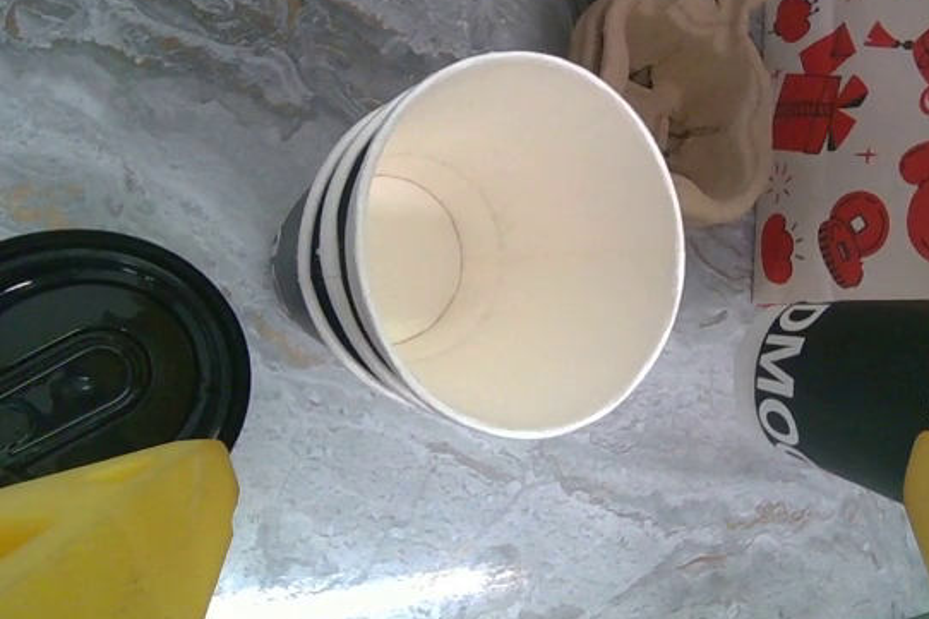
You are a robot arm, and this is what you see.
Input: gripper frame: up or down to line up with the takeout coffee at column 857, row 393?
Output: down
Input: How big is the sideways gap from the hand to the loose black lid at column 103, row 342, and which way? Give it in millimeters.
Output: left 138mm
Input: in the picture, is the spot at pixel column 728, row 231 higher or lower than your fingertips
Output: higher
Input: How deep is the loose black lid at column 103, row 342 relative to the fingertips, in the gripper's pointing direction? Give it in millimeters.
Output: about 94mm
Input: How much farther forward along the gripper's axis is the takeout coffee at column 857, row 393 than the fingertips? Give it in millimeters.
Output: about 115mm
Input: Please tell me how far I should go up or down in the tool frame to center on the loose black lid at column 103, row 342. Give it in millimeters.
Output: down 47mm
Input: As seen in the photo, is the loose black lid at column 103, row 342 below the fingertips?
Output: no
